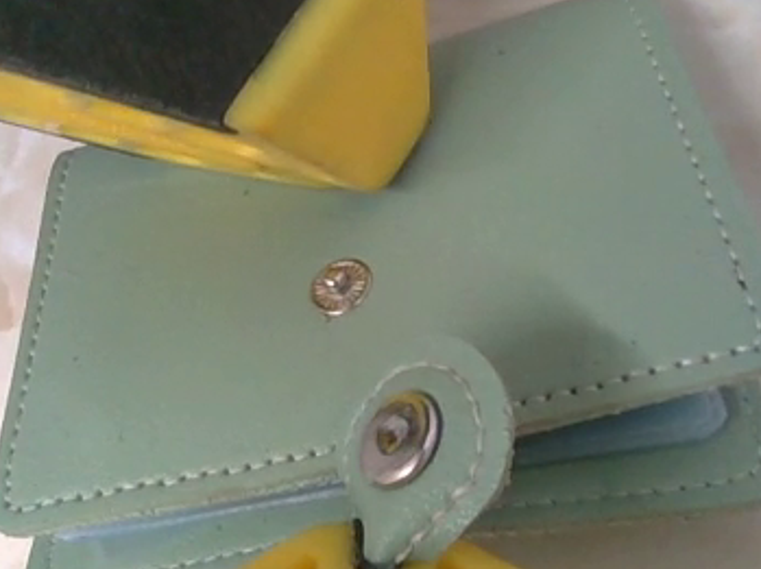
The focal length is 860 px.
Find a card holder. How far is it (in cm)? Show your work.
Position in the image: (563, 225)
Endpoints: (21, 341), (755, 233)
Size in pixels = √((755 − 21)² + (341 − 233)²) = 742 px
True size ≈ 10.3 cm
Depth = focal length × true size ÷ size in pixels = 860 × 10.3 ÷ 742 = 11.9 cm
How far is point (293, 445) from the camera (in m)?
0.104
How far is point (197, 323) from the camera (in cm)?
11.9
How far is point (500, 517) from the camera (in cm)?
11.1
